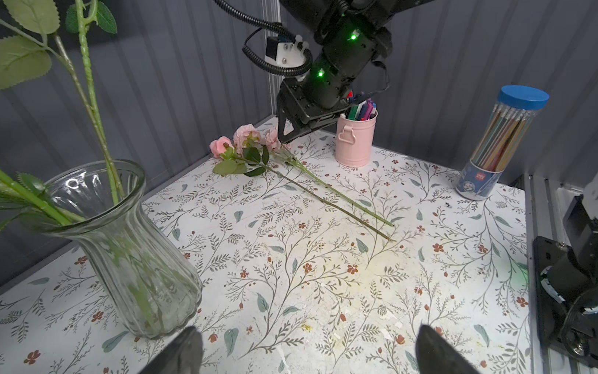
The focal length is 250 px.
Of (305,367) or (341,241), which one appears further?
(341,241)

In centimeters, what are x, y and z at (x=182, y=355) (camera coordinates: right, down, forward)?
(-3.8, 5.2, 8.0)

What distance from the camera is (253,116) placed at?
810 millimetres

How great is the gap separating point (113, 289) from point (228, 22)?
0.606 meters

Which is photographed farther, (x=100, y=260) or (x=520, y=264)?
(x=520, y=264)

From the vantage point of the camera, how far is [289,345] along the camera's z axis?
32.6 centimetres

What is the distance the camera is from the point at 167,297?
30.8 centimetres

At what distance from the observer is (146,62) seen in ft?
1.659

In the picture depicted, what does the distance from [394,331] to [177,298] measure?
295 millimetres

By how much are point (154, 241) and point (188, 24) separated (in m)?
0.475

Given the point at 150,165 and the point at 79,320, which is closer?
the point at 79,320

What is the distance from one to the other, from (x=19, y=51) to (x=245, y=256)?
1.106 ft

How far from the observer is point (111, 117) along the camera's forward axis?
0.484 meters

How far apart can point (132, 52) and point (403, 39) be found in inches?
22.58

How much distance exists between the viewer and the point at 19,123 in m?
0.394

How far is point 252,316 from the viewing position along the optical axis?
356 mm

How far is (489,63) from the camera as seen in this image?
0.521 meters

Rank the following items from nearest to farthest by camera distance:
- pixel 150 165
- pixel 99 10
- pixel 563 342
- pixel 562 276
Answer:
pixel 99 10, pixel 563 342, pixel 562 276, pixel 150 165

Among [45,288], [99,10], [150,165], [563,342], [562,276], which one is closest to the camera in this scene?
[99,10]

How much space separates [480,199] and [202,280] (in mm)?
564

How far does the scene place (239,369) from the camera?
1.009 feet

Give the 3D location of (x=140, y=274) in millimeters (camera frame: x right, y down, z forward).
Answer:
(-174, 91, 275)

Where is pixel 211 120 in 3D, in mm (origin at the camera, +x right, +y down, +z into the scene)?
(-232, -166, 676)
